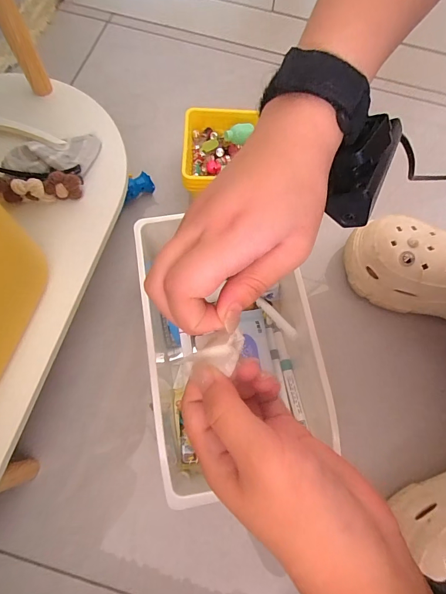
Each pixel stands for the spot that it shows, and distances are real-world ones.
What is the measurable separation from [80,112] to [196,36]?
0.321 metres

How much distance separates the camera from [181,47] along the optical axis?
59.9cm

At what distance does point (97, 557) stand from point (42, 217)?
0.372m

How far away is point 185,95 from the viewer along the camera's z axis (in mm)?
573

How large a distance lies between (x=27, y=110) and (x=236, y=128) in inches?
10.06

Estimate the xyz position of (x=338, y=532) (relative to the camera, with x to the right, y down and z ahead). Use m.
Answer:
(0.046, 0.094, 0.130)

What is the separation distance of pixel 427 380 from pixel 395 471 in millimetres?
120

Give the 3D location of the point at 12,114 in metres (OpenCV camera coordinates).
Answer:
(-0.251, -0.216, 0.404)

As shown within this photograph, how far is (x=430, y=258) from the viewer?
39.6 centimetres

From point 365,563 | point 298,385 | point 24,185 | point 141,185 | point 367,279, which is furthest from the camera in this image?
point 141,185

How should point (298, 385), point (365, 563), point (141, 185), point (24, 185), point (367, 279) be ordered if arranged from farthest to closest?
point (141, 185) → point (367, 279) → point (298, 385) → point (24, 185) → point (365, 563)

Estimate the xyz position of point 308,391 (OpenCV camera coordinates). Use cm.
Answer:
(9.9, 10.9, 38.3)

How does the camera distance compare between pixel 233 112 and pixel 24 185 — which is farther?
pixel 233 112

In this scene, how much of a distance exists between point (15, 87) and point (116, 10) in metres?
0.319

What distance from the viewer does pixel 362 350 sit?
441mm

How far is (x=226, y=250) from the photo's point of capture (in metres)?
0.156

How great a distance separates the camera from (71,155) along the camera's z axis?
0.377 m

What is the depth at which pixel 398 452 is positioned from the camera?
401mm

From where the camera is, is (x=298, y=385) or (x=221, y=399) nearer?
(x=221, y=399)

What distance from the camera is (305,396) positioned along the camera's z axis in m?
0.381

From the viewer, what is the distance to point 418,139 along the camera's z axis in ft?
1.974

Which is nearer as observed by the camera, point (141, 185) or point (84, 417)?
point (84, 417)

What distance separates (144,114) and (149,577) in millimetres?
629
